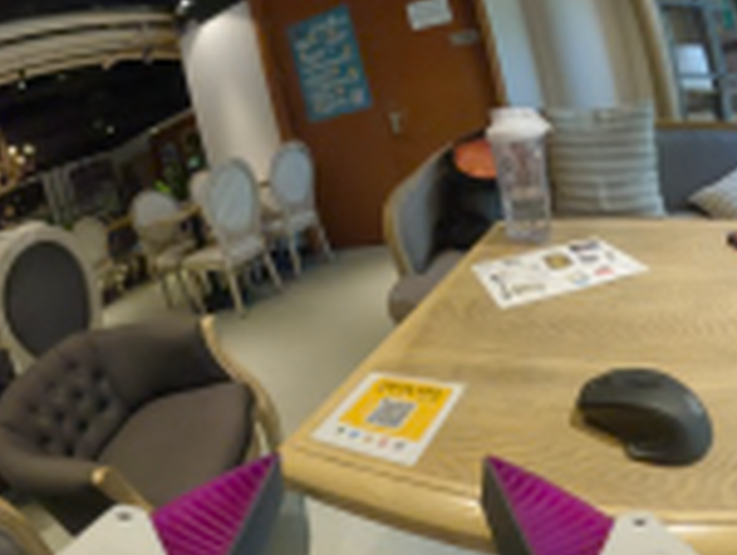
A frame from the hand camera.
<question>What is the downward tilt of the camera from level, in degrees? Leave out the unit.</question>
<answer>19</answer>
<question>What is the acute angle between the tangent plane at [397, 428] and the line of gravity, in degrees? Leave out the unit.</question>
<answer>88</answer>
